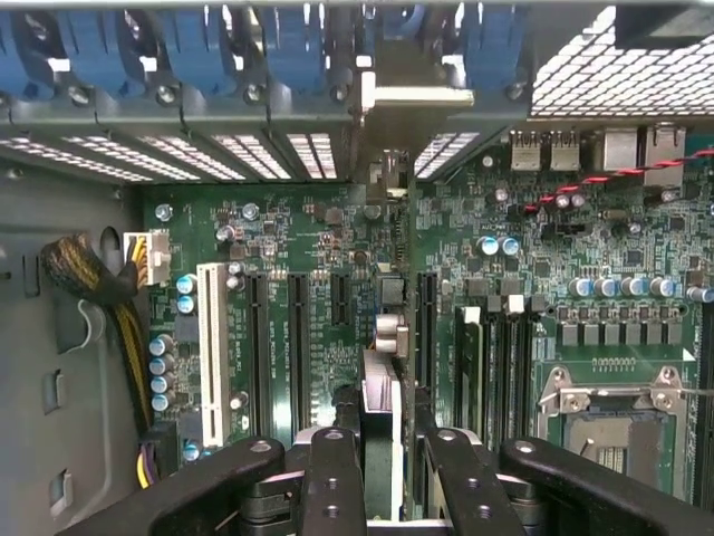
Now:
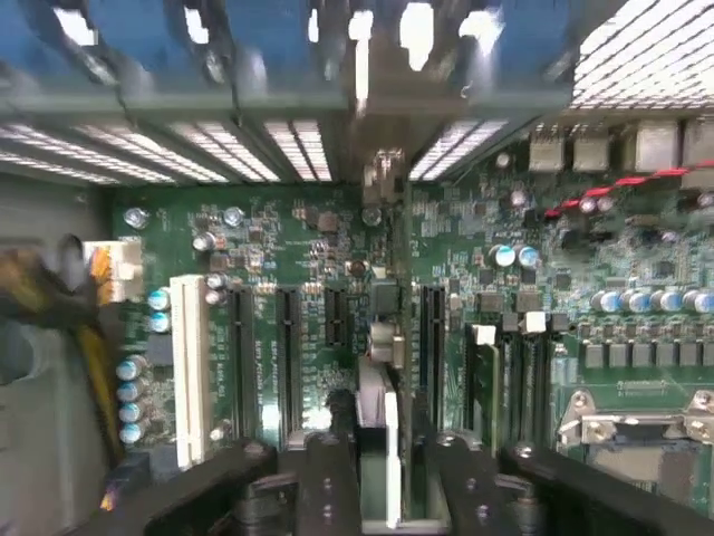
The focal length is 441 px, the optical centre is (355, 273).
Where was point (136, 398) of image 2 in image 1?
[164, 372]
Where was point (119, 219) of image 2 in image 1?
[150, 213]
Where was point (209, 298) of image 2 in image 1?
[229, 283]
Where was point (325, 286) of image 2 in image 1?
[331, 272]
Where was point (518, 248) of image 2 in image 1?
[501, 239]
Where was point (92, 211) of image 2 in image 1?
[126, 206]
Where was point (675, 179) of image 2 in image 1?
[638, 178]
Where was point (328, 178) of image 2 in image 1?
[334, 177]
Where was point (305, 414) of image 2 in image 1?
[313, 386]
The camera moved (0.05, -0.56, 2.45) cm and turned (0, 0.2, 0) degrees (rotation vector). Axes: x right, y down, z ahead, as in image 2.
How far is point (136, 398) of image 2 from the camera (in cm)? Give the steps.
Same point in image 1: (164, 372)
Lens distortion: small
With the camera's turn undone = (164, 372) rotated by (0, -0.2, 0) degrees = (162, 372)
Shift in x = 162 - 136 = 26 px
Pixels from centre = 162 - 355 = -193 px
Depth = (focal length * move right - pixels from centre * move ahead) / shift = (441 * 0.05 - (-193) * 2.45) / 26 = (22.05 - (-472.85)) / 26 = 494.9 / 26 = 19.0 cm
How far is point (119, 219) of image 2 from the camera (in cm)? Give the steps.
Same point in image 1: (150, 213)
Lens distortion: small
With the camera's turn undone = (150, 213) rotated by (0, -0.2, 0) degrees = (148, 213)
Shift in x = 148 - 119 = 29 px
Pixels from centre = 148 - 355 = -207 px
Depth = (focal length * move right - pixels from centre * move ahead) / shift = (441 * 0.05 - (-207) * 2.45) / 29 = (22.05 - (-507.15)) / 29 = 529.2 / 29 = 18.2 cm
